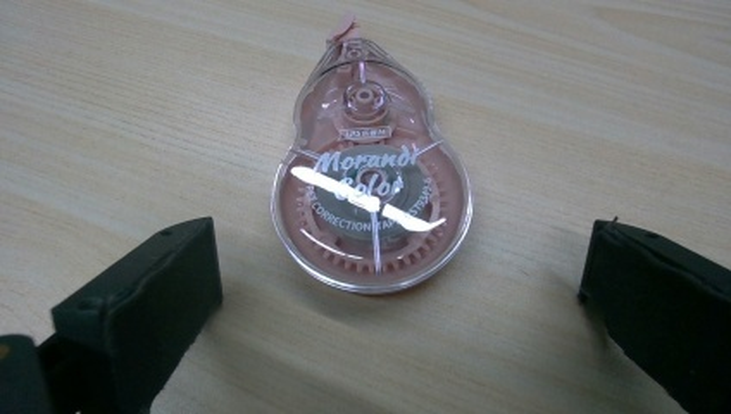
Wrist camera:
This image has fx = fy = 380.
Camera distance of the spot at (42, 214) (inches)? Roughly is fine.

4 inches

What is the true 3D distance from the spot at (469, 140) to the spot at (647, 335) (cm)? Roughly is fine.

7 centimeters

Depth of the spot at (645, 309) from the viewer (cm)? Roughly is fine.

7 centimeters

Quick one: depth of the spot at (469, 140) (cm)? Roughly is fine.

12 centimeters

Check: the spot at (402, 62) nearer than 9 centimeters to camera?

no

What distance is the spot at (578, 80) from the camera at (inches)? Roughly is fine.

5 inches

